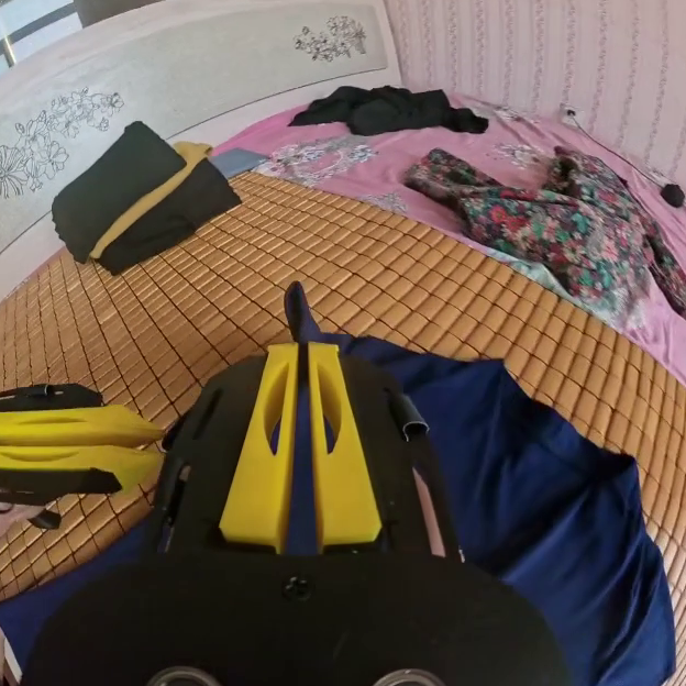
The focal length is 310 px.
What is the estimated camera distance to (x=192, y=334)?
1.250 ft

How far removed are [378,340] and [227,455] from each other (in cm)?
28.8

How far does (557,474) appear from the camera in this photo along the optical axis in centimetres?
24.9

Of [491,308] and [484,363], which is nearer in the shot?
[484,363]

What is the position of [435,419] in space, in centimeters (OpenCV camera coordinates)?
(9.1, 7.3, 29.0)

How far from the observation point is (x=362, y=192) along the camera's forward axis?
581 millimetres

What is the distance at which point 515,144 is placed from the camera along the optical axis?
754mm

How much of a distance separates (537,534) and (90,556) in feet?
1.435

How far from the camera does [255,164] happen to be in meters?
0.725

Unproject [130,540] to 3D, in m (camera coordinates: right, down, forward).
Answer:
(-0.203, 0.198, 0.222)

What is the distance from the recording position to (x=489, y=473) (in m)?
0.260

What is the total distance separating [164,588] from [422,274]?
0.433m

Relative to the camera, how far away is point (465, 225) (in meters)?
0.479

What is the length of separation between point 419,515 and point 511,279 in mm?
431

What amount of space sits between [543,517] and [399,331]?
0.814 ft

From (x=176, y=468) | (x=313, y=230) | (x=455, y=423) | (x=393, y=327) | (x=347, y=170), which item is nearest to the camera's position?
(x=176, y=468)

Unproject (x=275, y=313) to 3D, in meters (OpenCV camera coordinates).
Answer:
(-0.087, -0.038, 0.392)

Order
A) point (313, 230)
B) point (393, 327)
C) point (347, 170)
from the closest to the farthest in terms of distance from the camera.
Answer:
point (393, 327) < point (313, 230) < point (347, 170)

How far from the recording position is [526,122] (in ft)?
2.887

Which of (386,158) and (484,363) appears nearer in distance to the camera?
(484,363)

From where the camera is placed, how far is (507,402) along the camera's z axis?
0.959ft

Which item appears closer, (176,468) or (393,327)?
(176,468)

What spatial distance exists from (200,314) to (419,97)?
109.6cm
